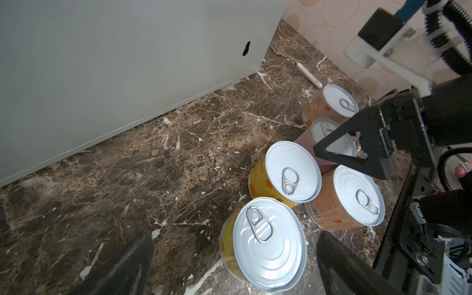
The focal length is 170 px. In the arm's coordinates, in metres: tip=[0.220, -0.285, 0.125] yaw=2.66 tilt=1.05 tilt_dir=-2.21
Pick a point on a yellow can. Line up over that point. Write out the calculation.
Yellow can: at (268, 245)
Where the gripper would land: (205, 251)
Offset right in the image: about 0.050 m
Offset up in the image: about 0.003 m
Image right, in the arm's axes = (cos(yaw), sin(yaw)) = (cos(2.66), sin(2.66)) = (-0.886, 0.463)
Image up, in the arm's axes = (-sin(yaw), cos(yaw)) = (-0.463, -0.886)
Move = offset right * image right + offset up * image up = 0.050 * (-0.886, 0.463) + 0.003 * (-0.463, -0.886) = (-0.046, 0.020) m
New position = tip + move = (0.220, -0.285) + (-0.046, 0.020) = (0.174, -0.265) m
Length of the move = sqrt((-0.046)^2 + 0.020^2) = 0.050 m
Lined up to begin with (within 0.02 m)? 0.050 >= 0.02, so no
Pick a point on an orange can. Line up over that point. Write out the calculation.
Orange can: at (349, 199)
Where the gripper would land: (205, 251)
Offset right in the image: about 0.167 m
Offset up in the image: about 0.050 m
Image right, in the arm's axes = (cos(yaw), sin(yaw)) = (cos(2.66), sin(2.66)) = (-0.886, 0.463)
Image up, in the arm's axes = (-sin(yaw), cos(yaw)) = (-0.463, -0.886)
Move = offset right * image right + offset up * image up = 0.167 * (-0.886, 0.463) + 0.050 * (-0.463, -0.886) = (-0.171, 0.033) m
New position = tip + move = (0.220, -0.285) + (-0.171, 0.033) = (0.049, -0.252) m
Length of the move = sqrt((-0.171)^2 + 0.033^2) = 0.174 m
Lined up to begin with (within 0.02 m)? 0.174 >= 0.02, so no
